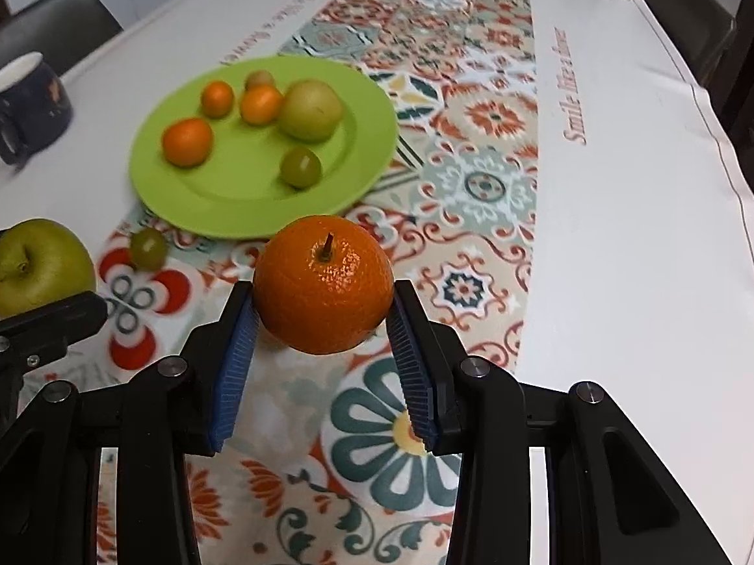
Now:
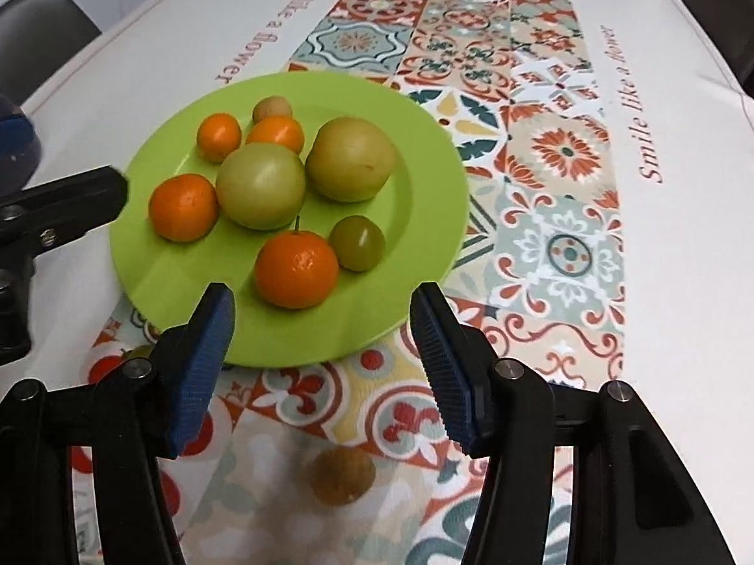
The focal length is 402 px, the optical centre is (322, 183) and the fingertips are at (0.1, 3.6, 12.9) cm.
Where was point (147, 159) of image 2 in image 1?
[161, 114]
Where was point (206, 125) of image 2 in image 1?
[208, 89]
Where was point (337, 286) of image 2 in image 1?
[283, 196]
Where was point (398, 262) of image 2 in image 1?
[336, 182]
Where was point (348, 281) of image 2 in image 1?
[291, 194]
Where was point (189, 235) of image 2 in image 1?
[189, 161]
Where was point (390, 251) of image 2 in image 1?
[330, 174]
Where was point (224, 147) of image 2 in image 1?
[220, 105]
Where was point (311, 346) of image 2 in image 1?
[265, 227]
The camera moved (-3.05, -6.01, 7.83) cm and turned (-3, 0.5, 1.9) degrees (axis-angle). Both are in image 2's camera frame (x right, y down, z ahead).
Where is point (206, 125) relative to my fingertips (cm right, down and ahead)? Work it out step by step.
Match in image 1: (208, 89)
Lens distortion: too large to triangulate
Depth ≈ 25.7 cm
Right of the camera ≈ -7.7 cm
Down from the camera ≈ -3.9 cm
From the fingertips = (right, down, depth) - fingertips = (-7.7, -3.9, 25.7) - (0.1, 3.6, 12.9) = (-7.8, -7.5, 12.8) cm
Between the fingers? no
